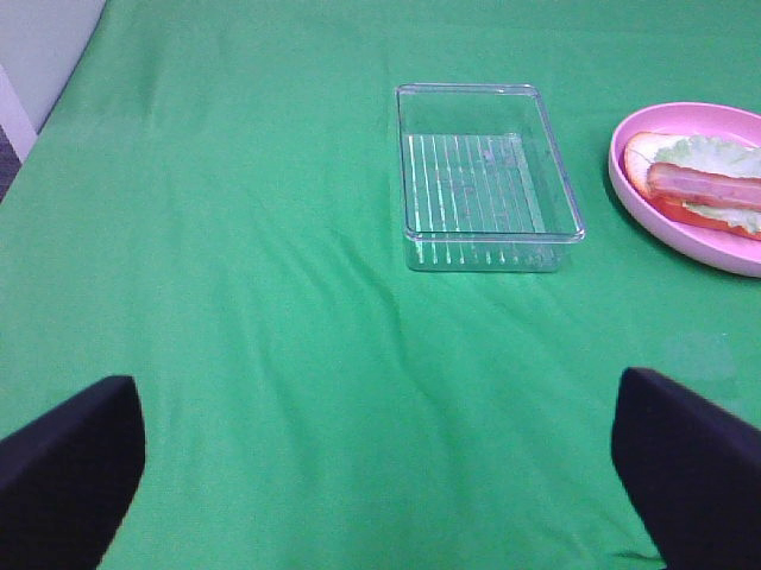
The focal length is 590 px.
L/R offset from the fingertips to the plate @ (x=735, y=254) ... Right: 279 mm.
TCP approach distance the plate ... 321 mm.
